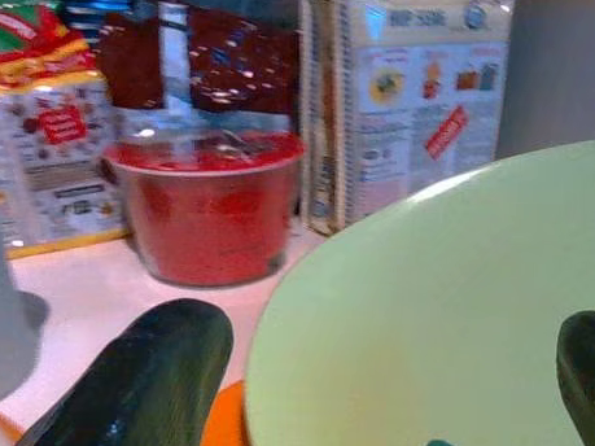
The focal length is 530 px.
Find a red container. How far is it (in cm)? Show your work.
Location: (208, 206)
Opposite edges: (128, 218), (293, 205)
Span in the image = √((293 - 128)² + (218 - 205)²) = 166 px
Physical span ≈ 10.9 cm
Depth = focal length · physical span / span in the image = 530 · 10.9 / 166 = 34.8 cm
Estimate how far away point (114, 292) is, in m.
0.34
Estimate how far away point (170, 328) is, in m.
0.08
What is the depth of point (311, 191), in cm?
43.1
